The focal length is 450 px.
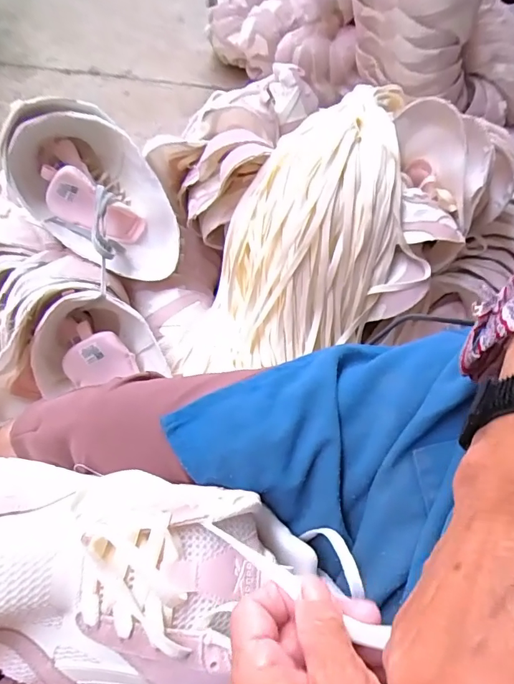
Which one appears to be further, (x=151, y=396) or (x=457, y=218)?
(x=457, y=218)

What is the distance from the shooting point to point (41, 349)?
21.55 inches

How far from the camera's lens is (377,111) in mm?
550

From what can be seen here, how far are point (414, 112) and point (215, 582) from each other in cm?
54.3

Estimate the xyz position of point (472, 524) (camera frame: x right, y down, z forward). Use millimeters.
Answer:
(78, 66, 160)

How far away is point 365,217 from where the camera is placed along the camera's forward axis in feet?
1.63

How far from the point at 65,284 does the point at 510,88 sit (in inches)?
37.67

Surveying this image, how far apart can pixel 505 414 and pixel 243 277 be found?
416mm

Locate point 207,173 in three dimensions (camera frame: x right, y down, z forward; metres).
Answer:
(-0.068, -0.230, 0.636)

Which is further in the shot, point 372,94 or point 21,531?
point 372,94

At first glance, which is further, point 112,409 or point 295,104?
point 295,104

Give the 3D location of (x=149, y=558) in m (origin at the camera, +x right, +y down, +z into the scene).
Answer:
(-0.055, 0.111, 0.227)

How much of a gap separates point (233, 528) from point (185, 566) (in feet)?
0.13

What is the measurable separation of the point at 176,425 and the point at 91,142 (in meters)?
0.50

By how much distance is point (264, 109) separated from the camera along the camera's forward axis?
784 mm

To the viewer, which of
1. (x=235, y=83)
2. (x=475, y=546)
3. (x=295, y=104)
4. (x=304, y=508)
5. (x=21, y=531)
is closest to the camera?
(x=475, y=546)

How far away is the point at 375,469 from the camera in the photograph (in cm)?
29.8

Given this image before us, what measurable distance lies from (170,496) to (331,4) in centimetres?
104.8

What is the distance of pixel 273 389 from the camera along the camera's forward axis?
317mm

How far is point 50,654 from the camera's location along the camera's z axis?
231mm

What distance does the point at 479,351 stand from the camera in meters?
0.25

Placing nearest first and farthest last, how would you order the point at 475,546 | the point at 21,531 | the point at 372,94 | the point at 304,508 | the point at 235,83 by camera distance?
the point at 475,546 → the point at 21,531 → the point at 304,508 → the point at 372,94 → the point at 235,83

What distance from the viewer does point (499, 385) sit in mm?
194
